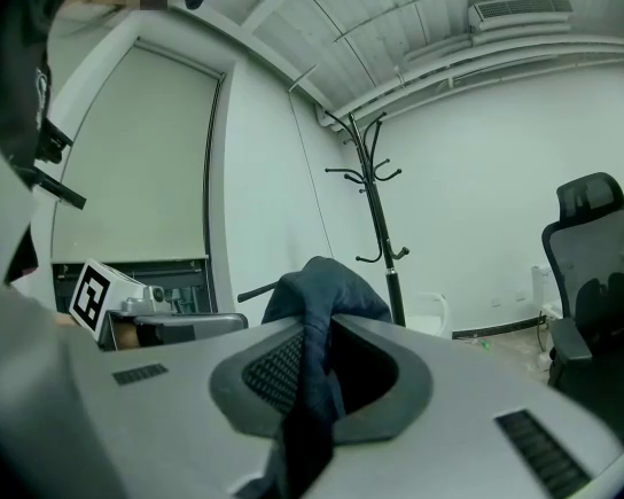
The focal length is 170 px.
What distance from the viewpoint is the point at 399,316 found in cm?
63.8

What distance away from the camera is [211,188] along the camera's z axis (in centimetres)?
85.8

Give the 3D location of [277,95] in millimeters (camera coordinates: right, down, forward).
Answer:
(-329, -1335, 1176)

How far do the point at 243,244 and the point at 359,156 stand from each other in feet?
2.24

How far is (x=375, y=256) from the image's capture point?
178.9cm

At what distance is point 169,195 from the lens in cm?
72.7

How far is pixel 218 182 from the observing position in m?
0.80

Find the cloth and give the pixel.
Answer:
(316, 297)

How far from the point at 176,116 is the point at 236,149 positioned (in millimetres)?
484

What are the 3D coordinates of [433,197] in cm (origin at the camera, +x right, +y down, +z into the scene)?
(116.4, -48.0, 140.0)

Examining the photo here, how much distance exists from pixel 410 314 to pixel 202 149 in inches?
77.16

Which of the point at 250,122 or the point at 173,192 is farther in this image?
the point at 250,122

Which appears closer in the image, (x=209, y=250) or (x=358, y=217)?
(x=209, y=250)

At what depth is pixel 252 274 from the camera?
0.83m

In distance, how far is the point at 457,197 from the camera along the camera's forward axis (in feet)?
4.13

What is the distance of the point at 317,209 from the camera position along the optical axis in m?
1.34

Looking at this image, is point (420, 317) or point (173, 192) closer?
point (173, 192)

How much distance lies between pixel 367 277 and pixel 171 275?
1.62 metres
